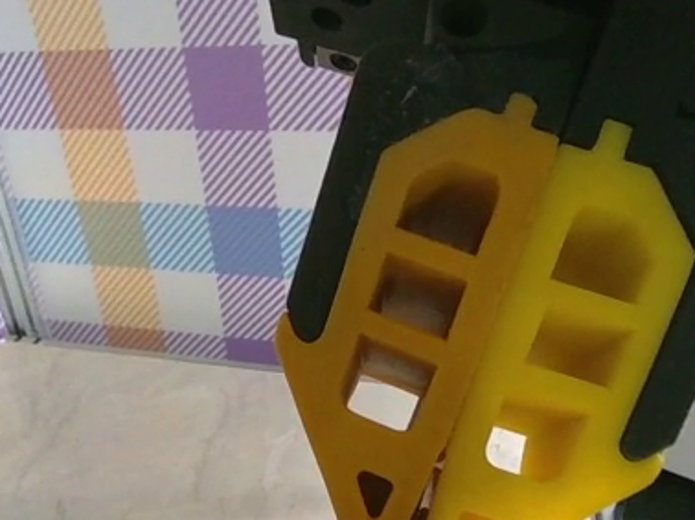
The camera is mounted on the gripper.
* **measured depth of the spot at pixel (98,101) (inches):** 32.3
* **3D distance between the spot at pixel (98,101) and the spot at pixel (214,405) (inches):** 14.4
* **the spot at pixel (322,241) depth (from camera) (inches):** 3.6
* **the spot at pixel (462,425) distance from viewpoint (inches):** 3.5
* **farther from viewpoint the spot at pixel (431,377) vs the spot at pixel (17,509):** spot at pixel (17,509)
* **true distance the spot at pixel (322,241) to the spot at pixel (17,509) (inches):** 25.6
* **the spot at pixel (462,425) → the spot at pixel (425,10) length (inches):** 2.3
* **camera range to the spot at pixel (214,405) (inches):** 29.9
